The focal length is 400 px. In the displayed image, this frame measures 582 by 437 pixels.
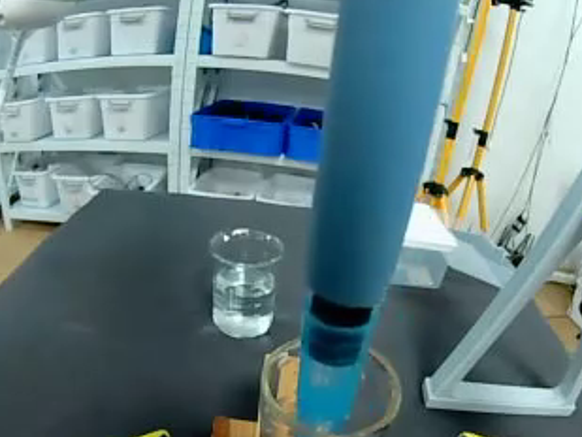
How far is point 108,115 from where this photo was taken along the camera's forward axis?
69.21 inches

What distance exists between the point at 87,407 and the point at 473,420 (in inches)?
12.73

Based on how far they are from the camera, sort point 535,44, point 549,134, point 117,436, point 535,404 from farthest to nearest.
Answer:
point 549,134, point 535,44, point 535,404, point 117,436

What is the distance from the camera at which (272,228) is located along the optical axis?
572mm

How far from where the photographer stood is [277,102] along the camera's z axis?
2212mm

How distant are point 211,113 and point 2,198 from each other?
1.379 m

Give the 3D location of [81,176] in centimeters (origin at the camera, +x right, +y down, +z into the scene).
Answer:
(-113.5, -27.7, 196.2)

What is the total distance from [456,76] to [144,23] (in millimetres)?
1378

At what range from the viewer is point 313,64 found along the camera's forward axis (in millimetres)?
1565

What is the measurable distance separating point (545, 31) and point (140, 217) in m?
2.436

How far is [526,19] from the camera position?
183.9 cm

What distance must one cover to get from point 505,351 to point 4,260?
2.222 meters

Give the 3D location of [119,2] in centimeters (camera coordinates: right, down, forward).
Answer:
(-98.5, -129.6, 191.2)

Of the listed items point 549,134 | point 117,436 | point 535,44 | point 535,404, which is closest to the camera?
point 117,436

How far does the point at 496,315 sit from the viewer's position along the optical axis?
0.849 ft

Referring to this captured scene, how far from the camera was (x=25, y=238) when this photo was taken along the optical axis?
194.1cm

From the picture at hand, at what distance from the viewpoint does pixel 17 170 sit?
2065 mm

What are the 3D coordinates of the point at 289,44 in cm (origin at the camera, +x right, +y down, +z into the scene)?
(-1.7, -72.1, 152.5)

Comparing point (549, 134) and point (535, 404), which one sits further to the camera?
point (549, 134)

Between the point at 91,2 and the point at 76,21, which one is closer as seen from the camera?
the point at 76,21

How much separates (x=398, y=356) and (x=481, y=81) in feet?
6.989

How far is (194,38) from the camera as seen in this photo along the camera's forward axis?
158.9cm

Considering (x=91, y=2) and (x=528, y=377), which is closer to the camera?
(x=528, y=377)
